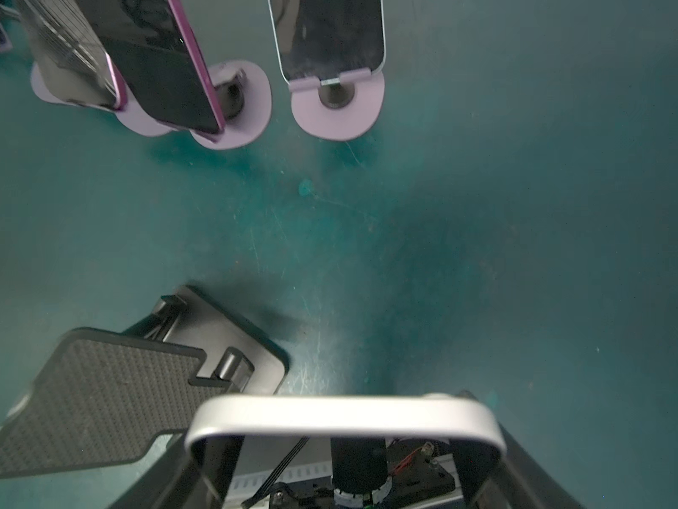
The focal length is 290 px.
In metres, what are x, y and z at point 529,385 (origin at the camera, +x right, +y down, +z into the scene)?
(0.137, 0.088, 0.205)

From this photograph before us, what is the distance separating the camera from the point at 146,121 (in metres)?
0.275

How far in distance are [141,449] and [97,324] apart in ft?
0.465

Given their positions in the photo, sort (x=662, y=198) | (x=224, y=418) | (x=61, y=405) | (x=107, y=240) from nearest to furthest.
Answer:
(x=224, y=418), (x=61, y=405), (x=662, y=198), (x=107, y=240)

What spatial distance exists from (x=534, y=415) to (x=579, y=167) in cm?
18.0

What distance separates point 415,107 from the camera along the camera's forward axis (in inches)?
9.63

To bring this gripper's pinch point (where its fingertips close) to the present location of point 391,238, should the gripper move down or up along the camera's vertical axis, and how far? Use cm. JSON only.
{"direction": "up", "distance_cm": 6.0}

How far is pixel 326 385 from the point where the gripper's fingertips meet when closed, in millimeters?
136

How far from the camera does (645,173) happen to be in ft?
0.702

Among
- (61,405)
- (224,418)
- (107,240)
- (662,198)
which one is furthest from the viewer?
(107,240)

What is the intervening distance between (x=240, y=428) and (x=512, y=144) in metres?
0.264

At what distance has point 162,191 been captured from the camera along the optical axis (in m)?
0.265

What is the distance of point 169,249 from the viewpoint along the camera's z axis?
0.840ft

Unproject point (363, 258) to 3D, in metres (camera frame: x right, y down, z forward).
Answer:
(0.021, 0.003, 0.233)

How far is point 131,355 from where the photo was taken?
0.142 m

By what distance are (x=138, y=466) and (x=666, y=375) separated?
0.395m

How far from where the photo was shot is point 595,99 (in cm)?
22.6

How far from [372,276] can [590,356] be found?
16.3 cm

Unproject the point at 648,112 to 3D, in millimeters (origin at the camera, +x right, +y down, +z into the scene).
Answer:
(248, -107, 220)

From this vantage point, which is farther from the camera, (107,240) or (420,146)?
(107,240)

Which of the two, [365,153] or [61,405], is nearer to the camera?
[61,405]

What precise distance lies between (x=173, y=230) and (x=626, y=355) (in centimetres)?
36.6

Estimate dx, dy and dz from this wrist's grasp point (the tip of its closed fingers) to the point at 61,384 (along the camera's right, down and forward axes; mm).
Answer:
(-120, 4, 31)

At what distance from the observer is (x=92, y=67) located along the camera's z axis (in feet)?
0.687

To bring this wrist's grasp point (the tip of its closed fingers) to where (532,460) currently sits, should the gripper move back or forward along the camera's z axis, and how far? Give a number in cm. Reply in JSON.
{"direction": "back", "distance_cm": 2.9}

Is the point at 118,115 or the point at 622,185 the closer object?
the point at 622,185

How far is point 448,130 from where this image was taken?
238mm
